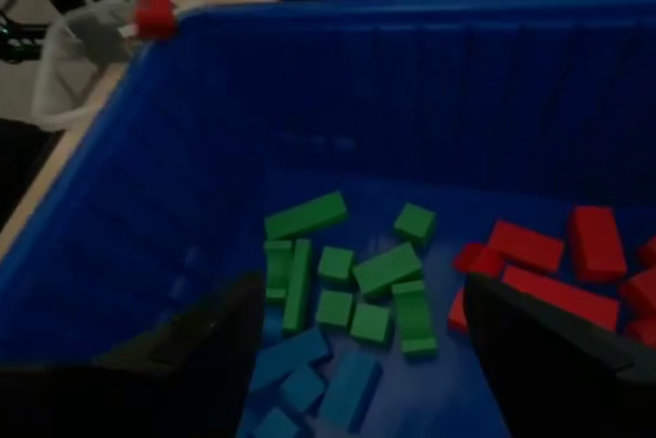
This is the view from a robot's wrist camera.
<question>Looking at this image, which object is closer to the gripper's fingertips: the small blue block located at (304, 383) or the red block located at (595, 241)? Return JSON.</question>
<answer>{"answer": "small blue block"}</answer>
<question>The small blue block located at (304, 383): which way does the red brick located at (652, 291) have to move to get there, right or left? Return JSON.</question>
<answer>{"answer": "left"}</answer>
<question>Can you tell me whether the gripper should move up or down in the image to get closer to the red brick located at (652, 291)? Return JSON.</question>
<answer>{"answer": "down"}</answer>
